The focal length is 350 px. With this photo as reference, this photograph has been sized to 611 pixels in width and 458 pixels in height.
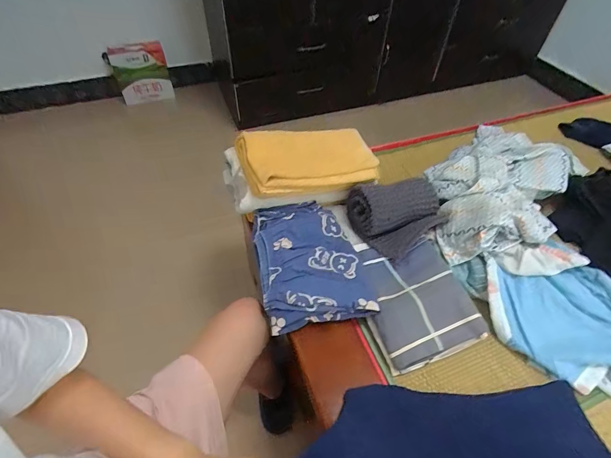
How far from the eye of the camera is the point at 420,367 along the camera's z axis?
633mm

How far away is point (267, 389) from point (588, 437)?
646mm

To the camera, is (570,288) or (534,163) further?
(534,163)

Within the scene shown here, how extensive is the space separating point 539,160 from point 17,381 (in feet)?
3.42

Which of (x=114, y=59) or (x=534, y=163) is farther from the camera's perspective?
(x=114, y=59)

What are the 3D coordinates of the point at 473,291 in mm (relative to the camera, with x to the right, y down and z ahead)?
(345, 127, 715)

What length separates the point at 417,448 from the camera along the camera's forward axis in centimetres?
48.9

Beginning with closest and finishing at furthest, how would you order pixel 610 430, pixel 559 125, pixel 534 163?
pixel 610 430, pixel 534 163, pixel 559 125

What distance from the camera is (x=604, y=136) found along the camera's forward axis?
42.12 inches

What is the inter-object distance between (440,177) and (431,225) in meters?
0.17

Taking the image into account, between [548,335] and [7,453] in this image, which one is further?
[548,335]

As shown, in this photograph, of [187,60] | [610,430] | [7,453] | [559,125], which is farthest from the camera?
[187,60]

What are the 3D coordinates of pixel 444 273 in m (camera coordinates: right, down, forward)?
(0.276, 0.089, 0.690)

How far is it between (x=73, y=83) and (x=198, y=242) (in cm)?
99.9

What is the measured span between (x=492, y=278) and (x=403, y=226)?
0.669 feet

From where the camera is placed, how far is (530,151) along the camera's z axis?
2.899 feet

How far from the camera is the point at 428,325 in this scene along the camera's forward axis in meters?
0.64

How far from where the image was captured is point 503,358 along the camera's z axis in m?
0.66

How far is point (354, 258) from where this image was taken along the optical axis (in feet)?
2.33

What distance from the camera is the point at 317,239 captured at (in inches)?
29.18

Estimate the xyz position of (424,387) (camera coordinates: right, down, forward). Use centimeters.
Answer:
(21.0, 27.9, 61.4)

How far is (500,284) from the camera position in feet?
2.29

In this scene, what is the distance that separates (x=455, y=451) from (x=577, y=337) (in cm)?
34.9
